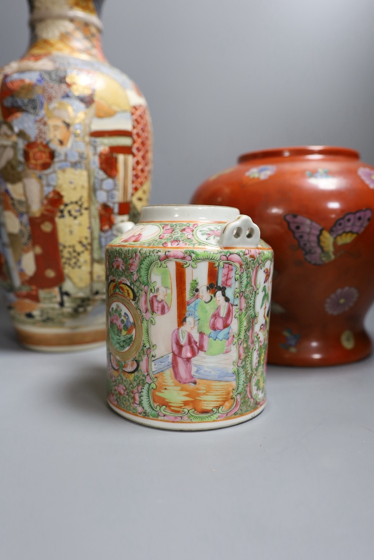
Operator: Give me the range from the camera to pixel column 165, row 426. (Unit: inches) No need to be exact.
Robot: Pixel column 165, row 426 appears at a camera distance of 21 in.
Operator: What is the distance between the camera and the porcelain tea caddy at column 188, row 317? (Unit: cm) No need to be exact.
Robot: Along the camera's viewing axis, the porcelain tea caddy at column 188, row 317 is 52 cm out.
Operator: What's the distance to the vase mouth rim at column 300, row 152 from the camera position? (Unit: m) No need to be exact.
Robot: In camera coordinates, the vase mouth rim at column 300, row 152 has a depth of 0.66 m.
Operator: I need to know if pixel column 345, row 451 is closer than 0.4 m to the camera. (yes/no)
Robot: No
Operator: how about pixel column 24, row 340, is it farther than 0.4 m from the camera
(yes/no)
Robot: Yes
